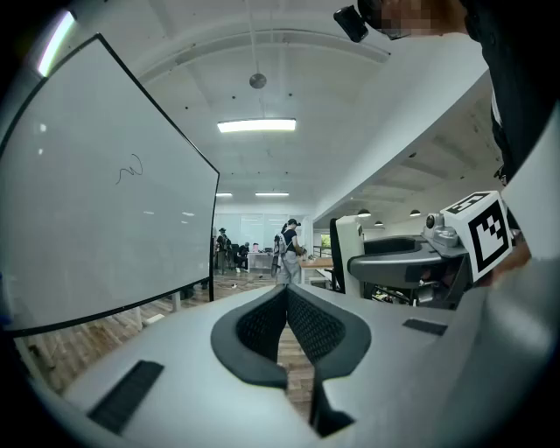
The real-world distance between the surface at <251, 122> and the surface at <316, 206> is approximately 4.45 m.
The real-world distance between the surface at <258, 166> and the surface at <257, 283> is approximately 3.83 m.
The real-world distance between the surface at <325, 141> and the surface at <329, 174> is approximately 1.54 m.
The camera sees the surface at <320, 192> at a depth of 5.55 m.
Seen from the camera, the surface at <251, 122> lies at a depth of 1.65 m.
